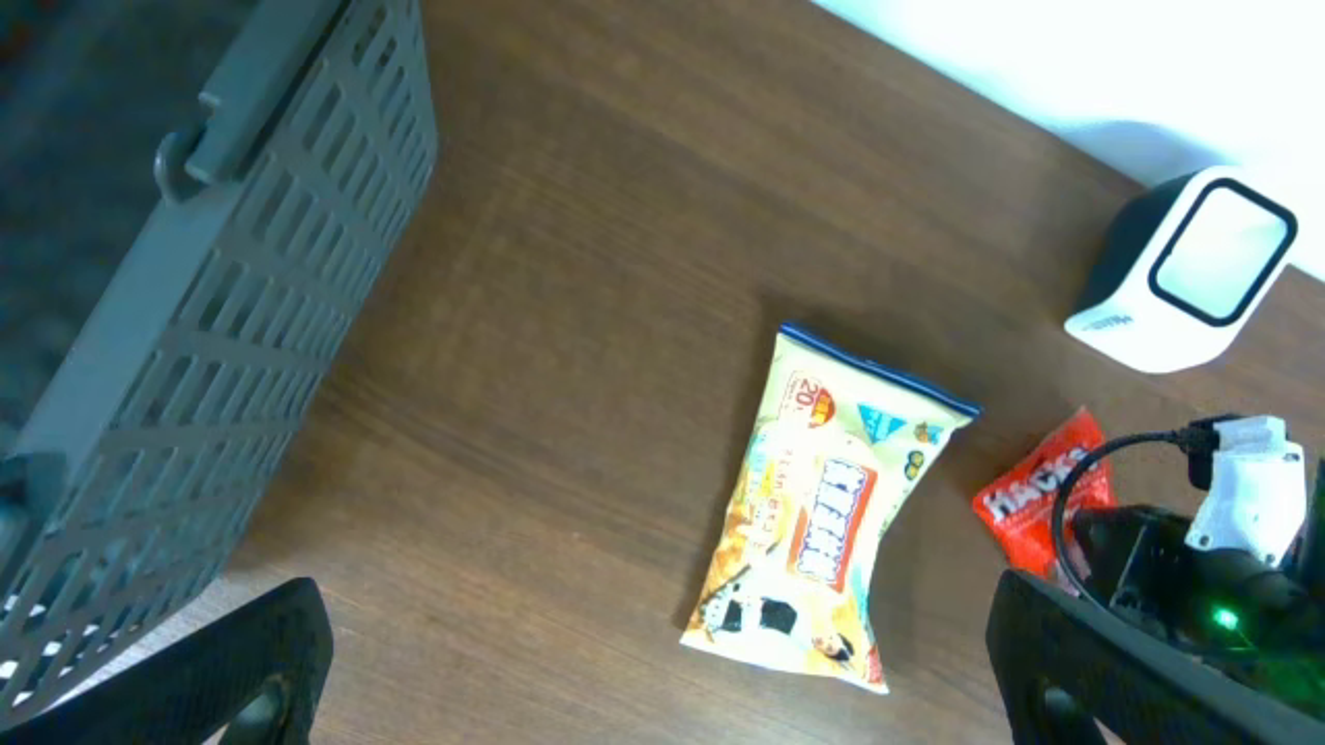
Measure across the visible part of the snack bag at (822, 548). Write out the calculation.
True size ≈ 20.3 cm
Edges: (784, 669), (880, 367)
Size in the image = sqrt((880 - 784)^2 + (669 - 367)^2) = 317 px
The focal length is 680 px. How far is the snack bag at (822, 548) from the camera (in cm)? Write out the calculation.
Distance from the camera = focal length * true size / size in the image = 680 * 20.3 / 317 = 43.5 cm
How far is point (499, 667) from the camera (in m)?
0.434
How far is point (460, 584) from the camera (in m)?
0.436
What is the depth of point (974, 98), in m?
0.515
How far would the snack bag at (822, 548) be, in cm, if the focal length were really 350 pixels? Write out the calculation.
Distance from the camera = focal length * true size / size in the image = 350 * 20.3 / 317 = 22.4 cm
